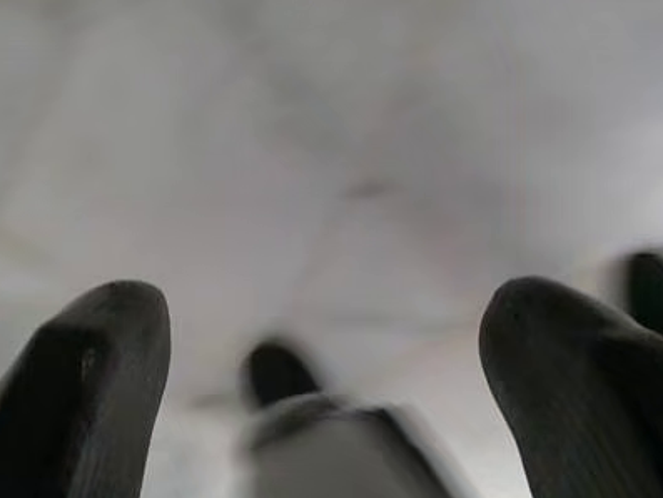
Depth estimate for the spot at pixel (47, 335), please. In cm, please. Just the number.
7.4

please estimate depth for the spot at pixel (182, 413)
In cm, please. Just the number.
65.4

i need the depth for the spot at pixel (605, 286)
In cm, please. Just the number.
66.3

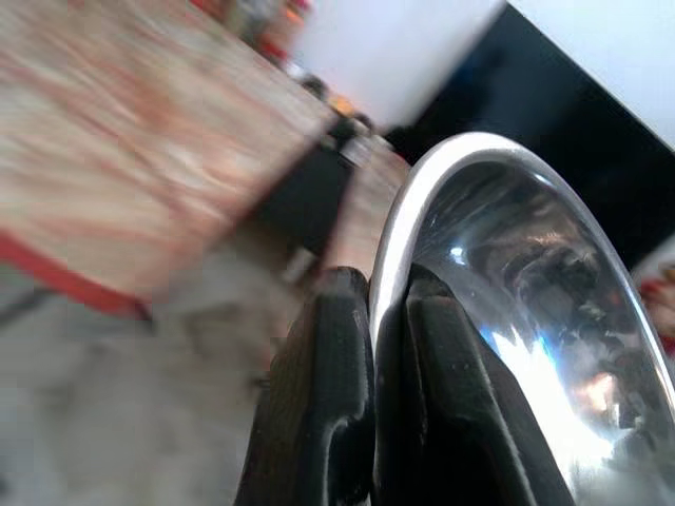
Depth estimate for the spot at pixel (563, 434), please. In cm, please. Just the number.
17.1

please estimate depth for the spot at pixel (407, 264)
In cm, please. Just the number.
8.5

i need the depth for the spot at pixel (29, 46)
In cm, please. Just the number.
38.5

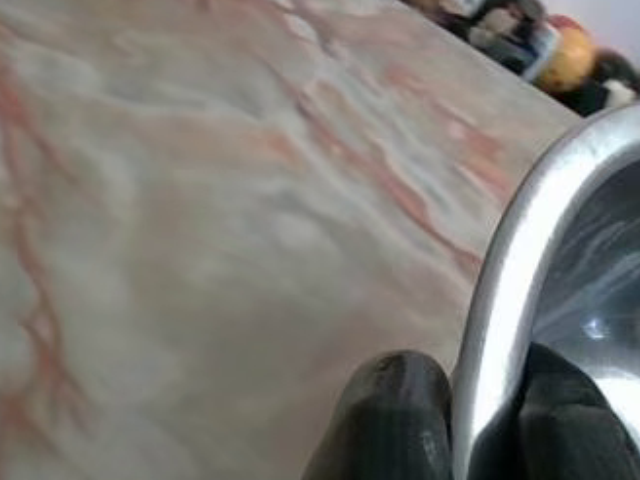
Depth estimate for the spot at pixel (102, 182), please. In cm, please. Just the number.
26.1

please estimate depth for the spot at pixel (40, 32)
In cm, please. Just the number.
31.4

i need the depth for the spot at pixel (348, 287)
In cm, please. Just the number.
28.3

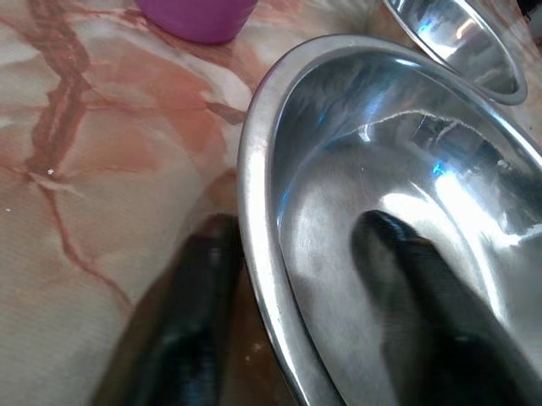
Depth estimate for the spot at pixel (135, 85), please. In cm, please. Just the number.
13.5

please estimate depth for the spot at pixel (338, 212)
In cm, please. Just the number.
13.0

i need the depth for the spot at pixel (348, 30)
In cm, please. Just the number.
24.2

